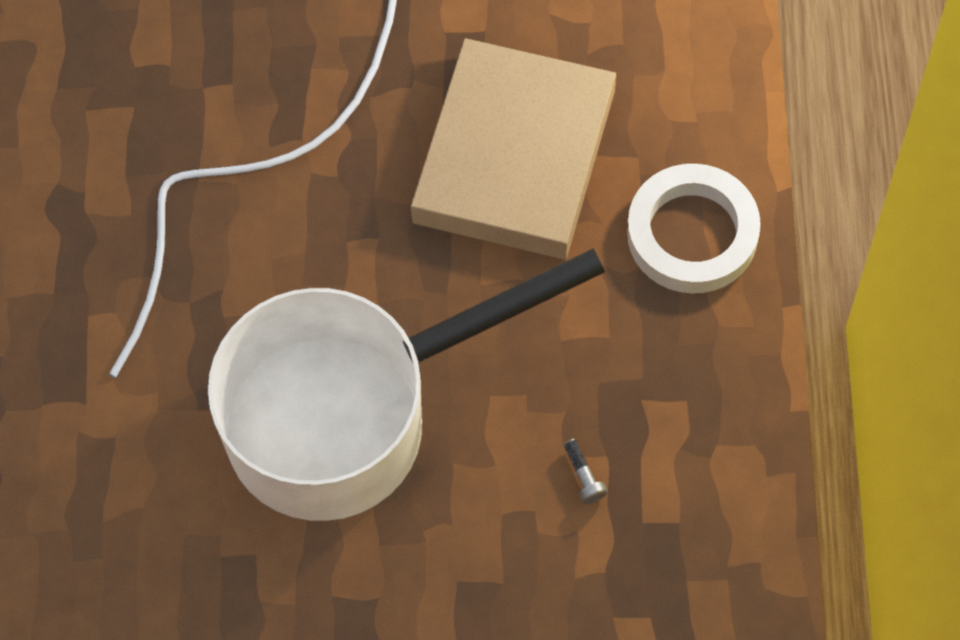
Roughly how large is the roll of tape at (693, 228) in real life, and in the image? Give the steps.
Actual span: about 11.0 cm
Edges: (629, 219), (757, 237)
Apparent span = sqrt((757 - 629)^2 + (237 - 219)^2) = 129 px
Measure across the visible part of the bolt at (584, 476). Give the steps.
Actual span: about 5.6 cm
Edges: (567, 441), (597, 500)
Apparent span = sqrt((597 - 567)^2 + (500 - 441)^2) = 66 px
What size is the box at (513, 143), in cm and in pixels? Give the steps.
Actual span: about 17.7 cm
Edges: (486, 240), (539, 55)
Apparent span = sqrt((539 - 486)^2 + (240 - 55)^2) = 192 px
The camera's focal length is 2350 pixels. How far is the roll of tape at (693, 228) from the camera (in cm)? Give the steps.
Distance from the camera = focal length * actual span / apparent span = 2350 * 11.0 / 129 = 200.4 cm
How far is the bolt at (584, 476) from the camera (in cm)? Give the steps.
Distance from the camera = focal length * actual span / apparent span = 2350 * 5.6 / 66 = 199.4 cm
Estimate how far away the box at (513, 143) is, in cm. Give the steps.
Distance from the camera = focal length * actual span / apparent span = 2350 * 17.7 / 192 = 216.6 cm
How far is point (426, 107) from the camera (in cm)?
209.3
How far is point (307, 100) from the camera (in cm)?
209.8
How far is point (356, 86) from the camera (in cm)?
210.3
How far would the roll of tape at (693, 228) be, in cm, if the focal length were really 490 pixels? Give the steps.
Distance from the camera = focal length * actual span / apparent span = 490 * 11.0 / 129 = 41.8 cm
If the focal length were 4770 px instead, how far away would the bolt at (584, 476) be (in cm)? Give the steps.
Distance from the camera = focal length * actual span / apparent span = 4770 * 5.6 / 66 = 404.7 cm
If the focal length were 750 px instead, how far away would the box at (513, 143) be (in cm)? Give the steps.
Distance from the camera = focal length * actual span / apparent span = 750 * 17.7 / 192 = 69.1 cm
